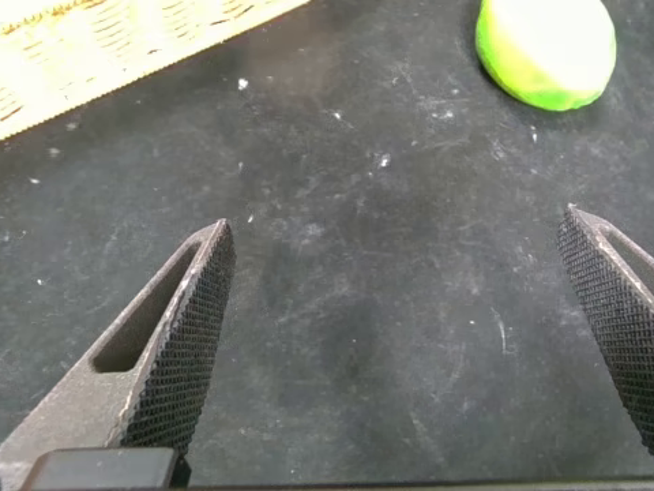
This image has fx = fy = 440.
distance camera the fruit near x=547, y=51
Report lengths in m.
The z-distance from the camera to the fruit near x=547, y=51 is 0.222m.
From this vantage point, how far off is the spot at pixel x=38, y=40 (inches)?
The spot at pixel x=38, y=40 sits 7.7in from the camera.
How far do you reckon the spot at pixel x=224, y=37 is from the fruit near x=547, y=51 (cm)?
The distance from the spot at pixel x=224, y=37 to the fruit near x=547, y=51 is 17.9cm.
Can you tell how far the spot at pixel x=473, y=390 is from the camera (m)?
The spot at pixel x=473, y=390 appears at a camera distance of 0.226m.
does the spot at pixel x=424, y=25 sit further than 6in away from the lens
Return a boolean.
True
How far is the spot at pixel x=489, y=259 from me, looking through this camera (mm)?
Relative to the camera, the spot at pixel x=489, y=259 sits at a depth of 243mm.
